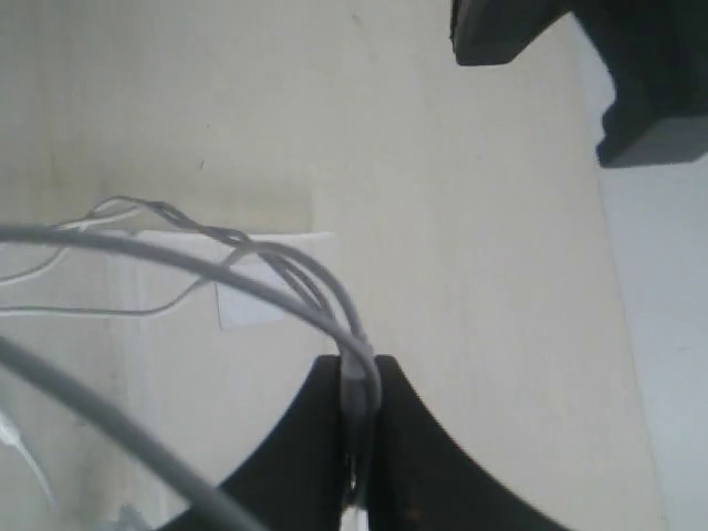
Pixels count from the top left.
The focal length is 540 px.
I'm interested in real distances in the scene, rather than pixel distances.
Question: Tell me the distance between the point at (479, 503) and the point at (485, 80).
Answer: 37.5 centimetres

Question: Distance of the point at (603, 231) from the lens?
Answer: 52.2 centimetres

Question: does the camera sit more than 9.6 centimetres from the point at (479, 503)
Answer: No

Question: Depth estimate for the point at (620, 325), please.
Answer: 51.7 centimetres

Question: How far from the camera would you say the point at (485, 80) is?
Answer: 40.0 centimetres

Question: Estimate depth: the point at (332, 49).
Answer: 27.9 centimetres

